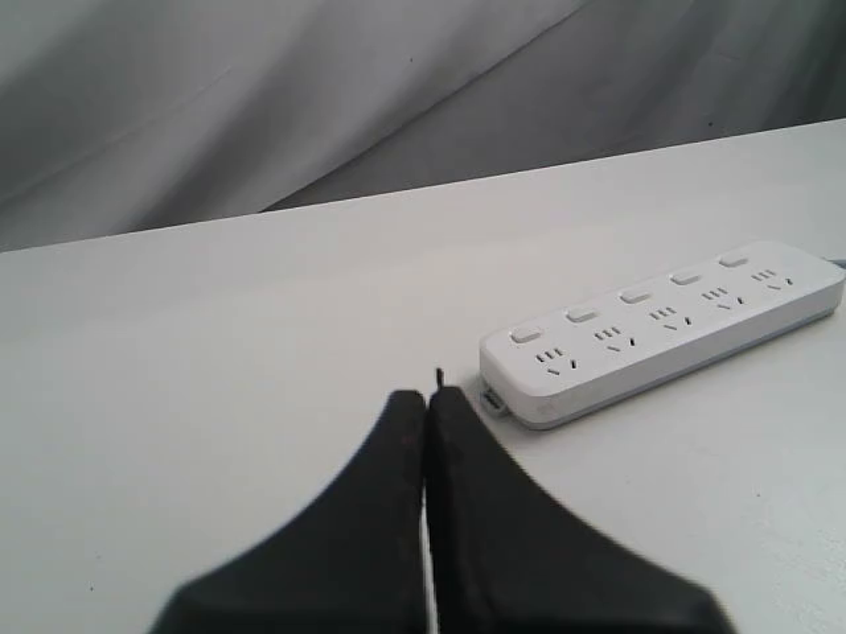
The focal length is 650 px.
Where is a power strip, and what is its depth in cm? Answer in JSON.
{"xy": [661, 329], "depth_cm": 38.9}
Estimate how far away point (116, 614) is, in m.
0.300
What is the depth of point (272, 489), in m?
0.354
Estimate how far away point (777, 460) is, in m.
0.341
